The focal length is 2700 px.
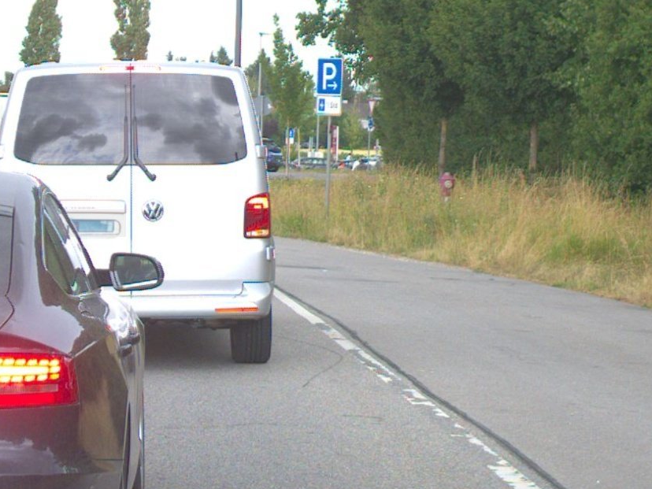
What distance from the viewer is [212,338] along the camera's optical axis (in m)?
16.8

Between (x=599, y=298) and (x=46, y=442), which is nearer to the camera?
(x=46, y=442)

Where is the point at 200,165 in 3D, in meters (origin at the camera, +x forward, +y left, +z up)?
(16.76, 0.78, 0.48)

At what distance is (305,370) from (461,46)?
35982 millimetres

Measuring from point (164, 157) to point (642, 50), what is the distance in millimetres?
26099

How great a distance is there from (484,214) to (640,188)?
3048mm

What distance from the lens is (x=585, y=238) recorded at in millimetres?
34244

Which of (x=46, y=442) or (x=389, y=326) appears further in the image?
(x=389, y=326)

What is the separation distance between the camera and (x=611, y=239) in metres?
33.4

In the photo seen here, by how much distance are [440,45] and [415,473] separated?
147 ft

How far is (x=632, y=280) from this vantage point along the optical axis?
1197 inches

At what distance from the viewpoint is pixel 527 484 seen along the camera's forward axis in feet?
38.9

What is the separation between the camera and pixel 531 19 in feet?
167

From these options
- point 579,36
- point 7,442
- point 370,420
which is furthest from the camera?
point 579,36

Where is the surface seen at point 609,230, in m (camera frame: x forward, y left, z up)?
(35.35, -3.68, 0.19)

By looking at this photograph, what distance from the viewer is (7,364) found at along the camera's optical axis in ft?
23.0

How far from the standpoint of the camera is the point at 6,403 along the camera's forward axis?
7037mm

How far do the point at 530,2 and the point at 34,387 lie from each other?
1742 inches

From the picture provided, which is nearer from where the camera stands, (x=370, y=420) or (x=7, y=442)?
(x=7, y=442)

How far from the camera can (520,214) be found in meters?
39.4

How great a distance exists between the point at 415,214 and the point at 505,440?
27319mm

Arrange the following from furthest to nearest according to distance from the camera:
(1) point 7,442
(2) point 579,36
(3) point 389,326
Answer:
1. (2) point 579,36
2. (3) point 389,326
3. (1) point 7,442

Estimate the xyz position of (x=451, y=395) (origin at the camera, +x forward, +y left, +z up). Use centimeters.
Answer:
(1581, -73, -88)
